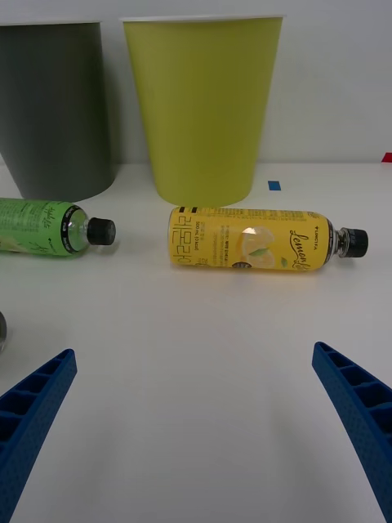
The yellow-label bottle width in meters? Digits only.
=> 0.061
How long is the yellow-label bottle in meters? Digits only.
=> 0.208
